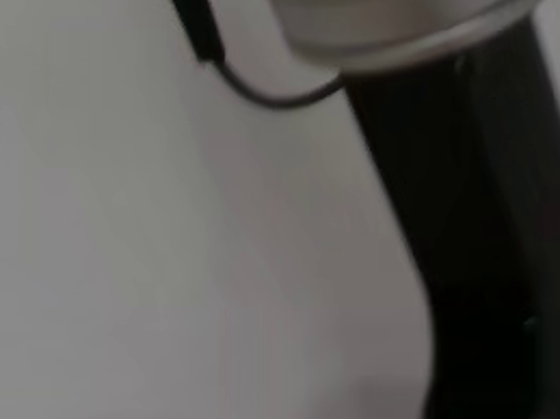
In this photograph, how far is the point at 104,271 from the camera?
1.732 feet

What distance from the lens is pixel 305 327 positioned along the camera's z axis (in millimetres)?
523

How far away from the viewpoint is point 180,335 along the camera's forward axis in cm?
51.4

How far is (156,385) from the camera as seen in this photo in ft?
1.64

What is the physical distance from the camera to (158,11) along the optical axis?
0.64 metres

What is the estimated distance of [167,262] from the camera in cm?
53.5

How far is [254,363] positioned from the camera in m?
0.51
